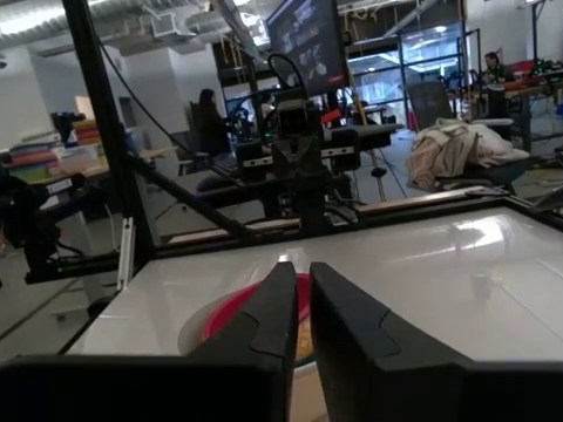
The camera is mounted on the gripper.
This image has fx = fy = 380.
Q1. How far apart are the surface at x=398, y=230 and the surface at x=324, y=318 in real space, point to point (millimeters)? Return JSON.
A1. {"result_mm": 681}

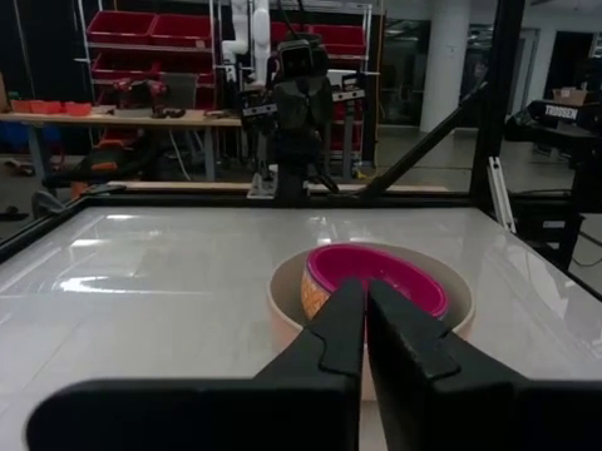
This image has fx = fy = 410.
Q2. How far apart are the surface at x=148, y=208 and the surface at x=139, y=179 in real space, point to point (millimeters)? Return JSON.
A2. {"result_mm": 2374}

